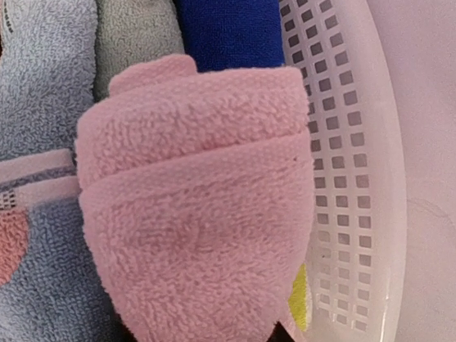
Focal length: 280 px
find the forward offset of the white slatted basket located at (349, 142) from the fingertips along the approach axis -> 0.059m
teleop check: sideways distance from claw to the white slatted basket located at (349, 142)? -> Right: 0.070m
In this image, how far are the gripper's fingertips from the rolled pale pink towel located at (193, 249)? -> 0.050m
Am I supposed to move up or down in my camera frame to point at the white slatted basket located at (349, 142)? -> Up
